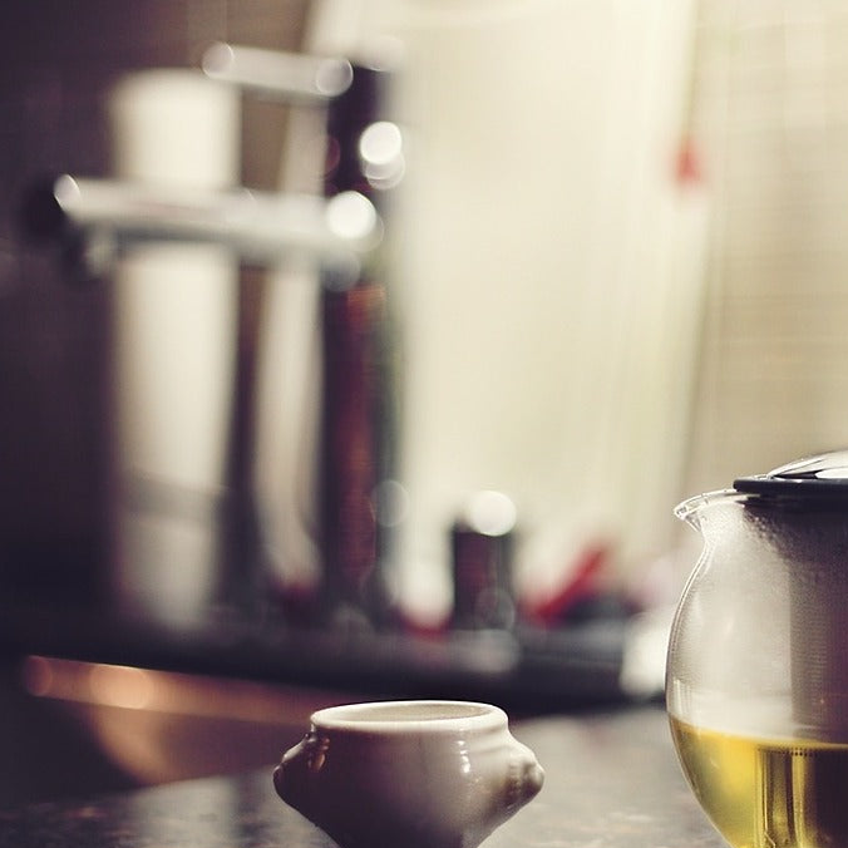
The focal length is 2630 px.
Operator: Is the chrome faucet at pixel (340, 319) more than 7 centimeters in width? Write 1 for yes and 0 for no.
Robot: 1
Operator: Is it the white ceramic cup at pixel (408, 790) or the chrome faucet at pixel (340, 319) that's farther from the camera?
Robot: The chrome faucet.
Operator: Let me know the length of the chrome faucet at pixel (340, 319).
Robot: Around 32.4 centimeters.
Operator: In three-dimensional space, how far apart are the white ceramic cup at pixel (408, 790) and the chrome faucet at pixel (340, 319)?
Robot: Around 75.4 centimeters.
